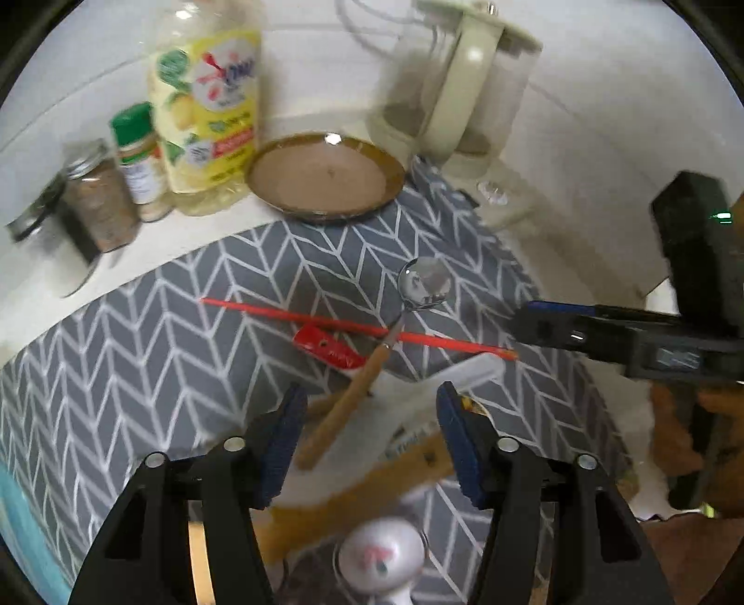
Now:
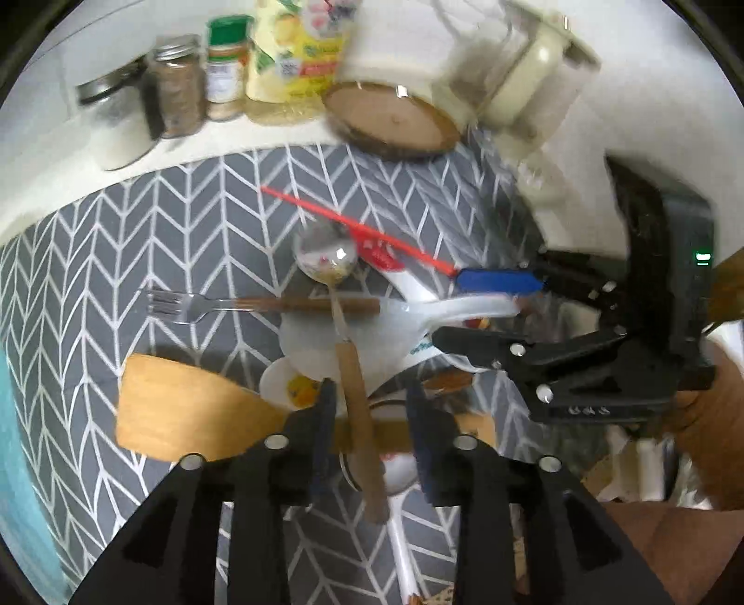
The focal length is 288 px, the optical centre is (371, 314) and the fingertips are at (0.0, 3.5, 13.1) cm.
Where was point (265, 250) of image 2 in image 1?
[217, 374]
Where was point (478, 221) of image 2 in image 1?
[445, 266]
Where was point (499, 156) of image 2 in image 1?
[451, 187]
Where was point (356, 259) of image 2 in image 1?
[313, 363]
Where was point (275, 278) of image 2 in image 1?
[234, 402]
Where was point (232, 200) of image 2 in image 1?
[176, 321]
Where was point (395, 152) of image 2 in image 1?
[334, 218]
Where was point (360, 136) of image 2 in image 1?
[291, 210]
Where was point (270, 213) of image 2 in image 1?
[216, 328]
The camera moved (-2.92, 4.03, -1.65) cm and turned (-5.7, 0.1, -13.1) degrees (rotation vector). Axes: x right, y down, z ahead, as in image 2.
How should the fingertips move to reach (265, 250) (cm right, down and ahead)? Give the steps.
Match in image 1: (217, 374)
Lens distortion: too large to triangulate
Estimated depth ≈ 17.4 cm
Right of the camera ≈ -6.9 cm
Down from the camera ≈ -4.2 cm
Offset = (right, down, depth) - fingertips = (-6.9, -4.2, 17.4) - (0.0, 3.5, 13.1) = (-6.9, -7.7, 4.3) cm
Would closing now pinch that exact spot? no
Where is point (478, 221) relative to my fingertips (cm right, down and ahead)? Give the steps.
Match in image 1: (445, 266)
Lens distortion: too large to triangulate
Estimated depth ≈ 24.8 cm
Right of the camera ≈ 10.1 cm
Down from the camera ≈ -8.8 cm
Offset = (right, down, depth) - fingertips = (10.1, -8.8, 24.8) - (0.0, 3.5, 13.1) = (10.1, -12.3, 11.7) cm
Would closing now pinch that exact spot? no
